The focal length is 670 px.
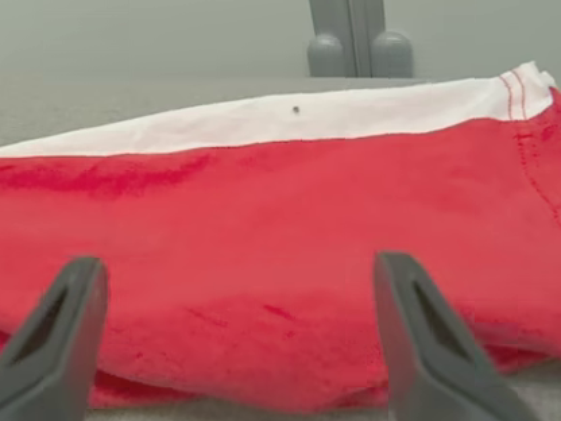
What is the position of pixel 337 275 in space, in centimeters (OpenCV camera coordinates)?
(1.6, 1.9, 19.8)

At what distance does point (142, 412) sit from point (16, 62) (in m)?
0.77

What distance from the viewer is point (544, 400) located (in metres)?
0.19

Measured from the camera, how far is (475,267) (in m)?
0.20

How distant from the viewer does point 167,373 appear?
0.18m

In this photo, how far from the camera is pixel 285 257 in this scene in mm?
220

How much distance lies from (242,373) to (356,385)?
3.0 cm

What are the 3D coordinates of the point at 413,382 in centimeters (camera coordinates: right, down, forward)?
(1.7, 2.2, 8.7)

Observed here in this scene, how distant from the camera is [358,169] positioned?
0.26 meters

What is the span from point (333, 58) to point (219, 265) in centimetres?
53.3

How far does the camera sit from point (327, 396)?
0.17m

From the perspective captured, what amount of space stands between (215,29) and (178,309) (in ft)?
1.98

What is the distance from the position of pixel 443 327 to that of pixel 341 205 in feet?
0.50

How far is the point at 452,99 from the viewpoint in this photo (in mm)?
292

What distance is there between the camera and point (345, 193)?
0.25 meters

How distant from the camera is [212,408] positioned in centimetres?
20.7

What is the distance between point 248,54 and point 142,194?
0.51 m

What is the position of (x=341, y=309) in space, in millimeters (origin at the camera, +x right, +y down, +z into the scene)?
(16, 27, 180)
